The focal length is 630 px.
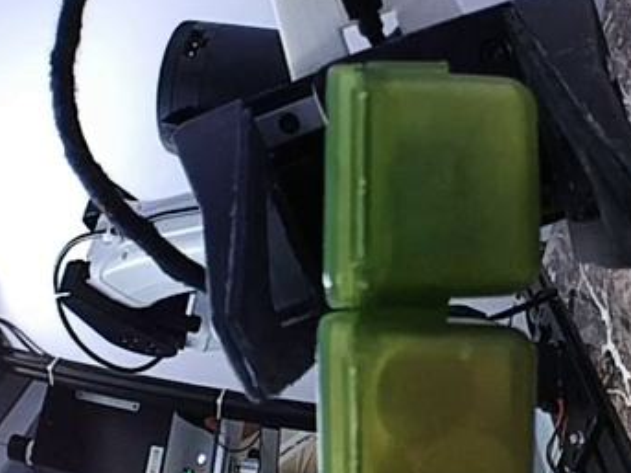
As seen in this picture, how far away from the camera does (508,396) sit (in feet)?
0.21

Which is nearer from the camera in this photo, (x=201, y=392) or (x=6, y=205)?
(x=6, y=205)

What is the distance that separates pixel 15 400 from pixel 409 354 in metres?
4.29

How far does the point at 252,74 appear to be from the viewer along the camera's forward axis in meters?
0.24

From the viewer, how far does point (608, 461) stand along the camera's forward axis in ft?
1.39

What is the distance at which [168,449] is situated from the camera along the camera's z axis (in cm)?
96.4

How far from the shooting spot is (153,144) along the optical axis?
28.19 inches

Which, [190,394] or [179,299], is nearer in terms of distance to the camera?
[179,299]

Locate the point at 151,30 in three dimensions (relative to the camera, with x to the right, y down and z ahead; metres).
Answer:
(-0.188, -0.227, 0.667)

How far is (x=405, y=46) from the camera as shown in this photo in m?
0.14

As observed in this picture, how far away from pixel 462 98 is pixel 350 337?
0.03 meters

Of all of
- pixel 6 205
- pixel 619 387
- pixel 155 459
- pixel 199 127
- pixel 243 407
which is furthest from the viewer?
pixel 155 459

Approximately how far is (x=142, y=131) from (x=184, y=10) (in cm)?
14.8

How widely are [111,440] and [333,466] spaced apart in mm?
1009

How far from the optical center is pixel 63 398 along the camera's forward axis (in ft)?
3.23

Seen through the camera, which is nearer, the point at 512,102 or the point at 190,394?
the point at 512,102

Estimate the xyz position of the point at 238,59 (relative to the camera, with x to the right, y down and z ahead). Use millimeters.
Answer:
(-31, -67, 235)

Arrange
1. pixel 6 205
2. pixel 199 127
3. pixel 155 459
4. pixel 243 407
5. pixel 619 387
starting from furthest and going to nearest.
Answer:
pixel 155 459
pixel 243 407
pixel 6 205
pixel 619 387
pixel 199 127

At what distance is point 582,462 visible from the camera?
1.515 feet

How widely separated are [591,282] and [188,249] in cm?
35.7

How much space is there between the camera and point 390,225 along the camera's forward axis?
67 mm

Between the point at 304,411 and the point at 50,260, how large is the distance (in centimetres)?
39.5

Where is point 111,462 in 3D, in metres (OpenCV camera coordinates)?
(-0.340, 0.365, 0.954)
